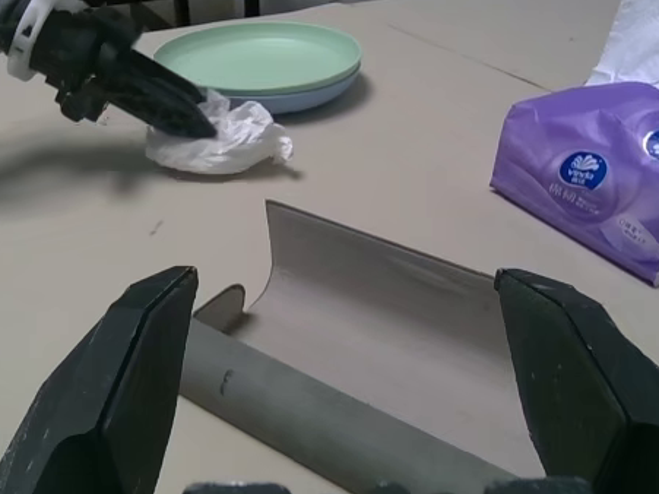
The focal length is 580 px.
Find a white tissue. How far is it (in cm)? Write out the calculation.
Pixel: (246, 139)
Opposite edges: (219, 94), (219, 174)
Size in the image = 174 - 94 = 80 px
True size ≈ 5.5 cm
Distance from the camera = focal length · true size / size in the image = 580 · 5.5 / 80 = 39.9 cm
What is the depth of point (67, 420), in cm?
7.8
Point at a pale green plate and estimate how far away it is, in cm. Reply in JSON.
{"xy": [253, 59], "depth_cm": 56.8}
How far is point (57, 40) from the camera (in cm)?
33.6
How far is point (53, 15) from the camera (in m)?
0.333
